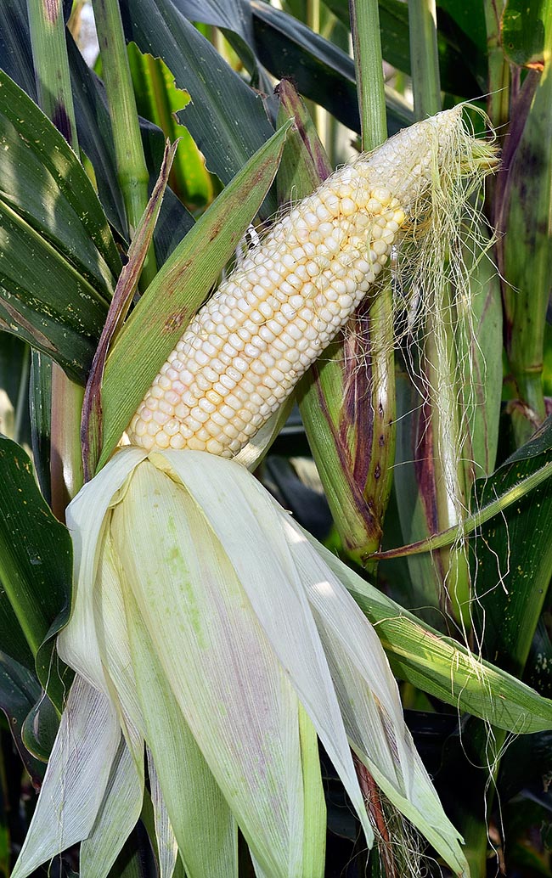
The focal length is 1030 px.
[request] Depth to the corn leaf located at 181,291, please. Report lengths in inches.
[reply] That's 15.7 in.
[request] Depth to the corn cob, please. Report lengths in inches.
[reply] That's 15.9 in.
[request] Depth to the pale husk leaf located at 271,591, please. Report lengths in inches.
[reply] That's 14.4 in.
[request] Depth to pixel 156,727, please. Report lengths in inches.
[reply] That's 14.2 in.
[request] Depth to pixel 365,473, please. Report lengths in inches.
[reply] That's 17.6 in.
